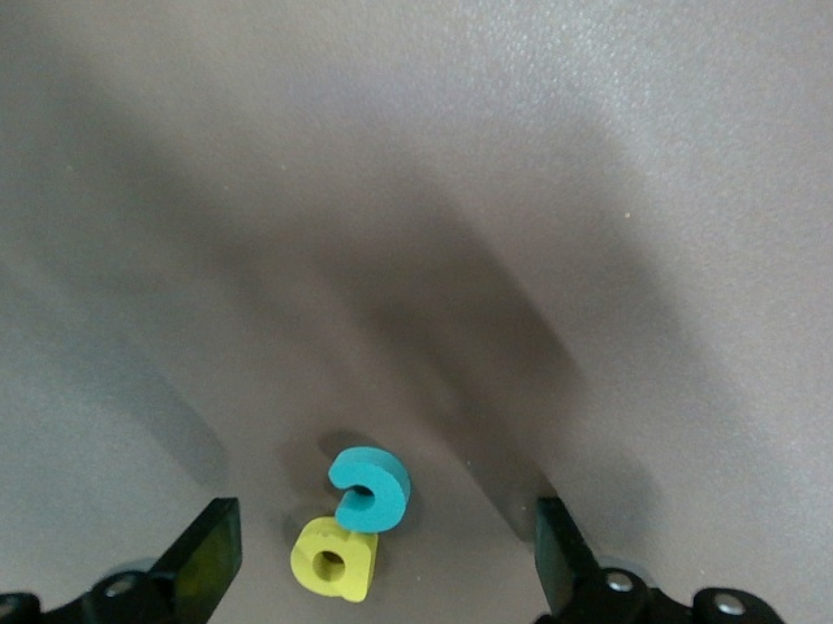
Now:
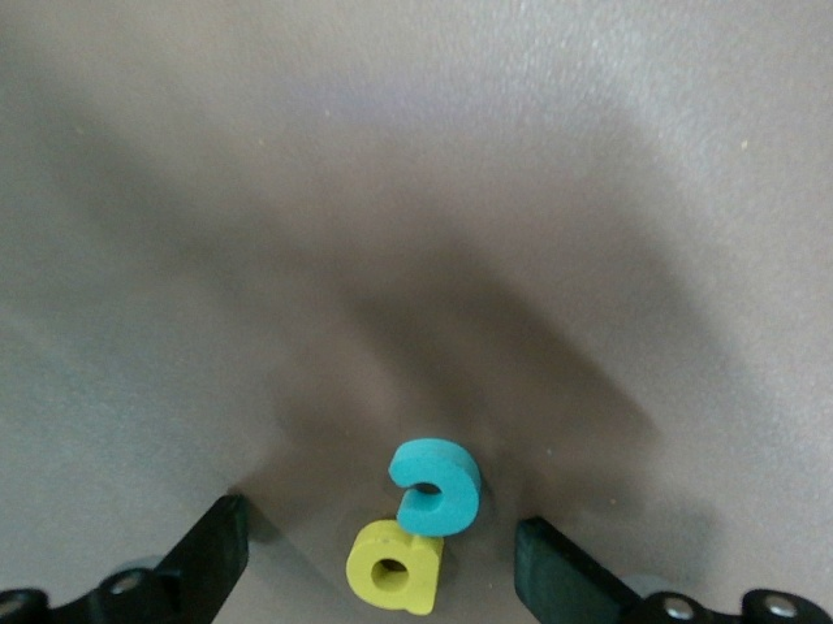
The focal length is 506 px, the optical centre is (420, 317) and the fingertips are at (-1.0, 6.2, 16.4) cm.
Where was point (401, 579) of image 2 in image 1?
[339, 569]
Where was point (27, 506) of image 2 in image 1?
[6, 493]
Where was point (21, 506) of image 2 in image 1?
out of view
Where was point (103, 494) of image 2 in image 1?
[76, 484]
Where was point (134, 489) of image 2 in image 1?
[105, 480]
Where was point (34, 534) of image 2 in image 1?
[10, 520]
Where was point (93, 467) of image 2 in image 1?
[67, 459]
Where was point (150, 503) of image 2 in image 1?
[119, 494]
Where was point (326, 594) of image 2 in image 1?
[273, 582]
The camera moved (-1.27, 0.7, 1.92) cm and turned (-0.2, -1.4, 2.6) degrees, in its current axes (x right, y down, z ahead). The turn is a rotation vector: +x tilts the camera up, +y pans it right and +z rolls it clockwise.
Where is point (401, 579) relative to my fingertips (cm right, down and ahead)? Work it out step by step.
Same point in image 1: (339, 569)
Lens distortion: small
With the camera's turn undone = (339, 569) rotated by (0.2, 1.4, -2.6) degrees = (363, 569)
Disparity in x = 363 - 401 = -38 px
Pixels from centre = 363 - 420 = -57 px
Depth = (focal length × move right - pixels from centre × move ahead) / disparity = (506 × (-1.27) - (-57) × 1.92) / (-38) = (-642.62 - (-109.44)) / (-38) = -533.18 / (-38) = 14.0 cm
Right of the camera = (x - centre x) × depth / focal length = (401 - 420) × 14.0 / 506 = -0.5 cm
Down from the camera = (y - centre y) × depth / focal length = (579 - 317) × 14.0 / 506 = 7.2 cm
Offset = (right, down, depth) - fingertips = (-0.5, 7.2, 14.0) - (-1.0, 6.2, 16.4) = (0.5, 1.0, -2.4) cm
Between the fingers? yes
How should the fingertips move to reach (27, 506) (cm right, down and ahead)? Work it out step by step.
Same point in image 1: (6, 493)
Lens distortion: small
With the camera's turn undone = (6, 493) rotated by (0.2, 1.4, -2.6) degrees = (35, 506)
Disparity in x = 35 - 27 = 8 px, too small to triangulate
Depth by eye ≈ 15.6 cm
Right of the camera = (x - centre x) × depth / focal length = (27 - 420) × 15.6 / 506 = -12.1 cm
Down from the camera = (y - centre y) × depth / focal length = (506 - 317) × 15.6 / 506 = 5.8 cm
Offset = (right, down, depth) - fingertips = (-12.1, 5.8, 15.6) - (-1.0, 6.2, 16.4) = (-11.1, -0.4, -0.8) cm
Between the fingers? no
